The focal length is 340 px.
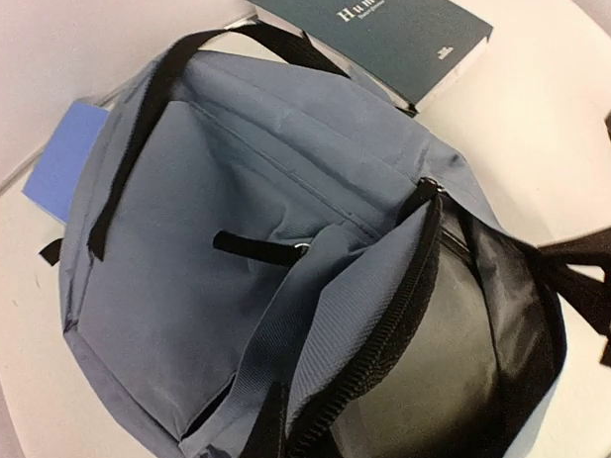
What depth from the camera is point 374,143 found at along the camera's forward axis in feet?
0.65

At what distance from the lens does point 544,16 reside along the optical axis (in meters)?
0.36

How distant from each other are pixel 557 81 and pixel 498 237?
0.957ft

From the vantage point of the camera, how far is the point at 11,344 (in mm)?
330

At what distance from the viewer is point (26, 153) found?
0.42m

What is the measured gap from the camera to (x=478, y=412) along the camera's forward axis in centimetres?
22.2

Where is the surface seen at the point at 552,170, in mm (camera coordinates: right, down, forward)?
(272, -62, 300)

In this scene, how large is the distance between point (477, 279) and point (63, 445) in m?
0.50

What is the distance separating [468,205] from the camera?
0.20 metres

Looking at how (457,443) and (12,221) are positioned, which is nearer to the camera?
(457,443)

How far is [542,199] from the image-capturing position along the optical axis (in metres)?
0.29

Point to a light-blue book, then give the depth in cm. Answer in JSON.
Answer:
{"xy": [64, 158], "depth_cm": 37.5}

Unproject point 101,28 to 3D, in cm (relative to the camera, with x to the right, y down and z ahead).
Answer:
(-27.1, -26.8, 33.6)

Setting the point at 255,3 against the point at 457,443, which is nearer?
the point at 457,443

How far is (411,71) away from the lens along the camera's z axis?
315mm

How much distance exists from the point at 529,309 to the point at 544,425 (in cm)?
15.2

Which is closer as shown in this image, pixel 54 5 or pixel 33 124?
pixel 54 5

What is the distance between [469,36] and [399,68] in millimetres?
109
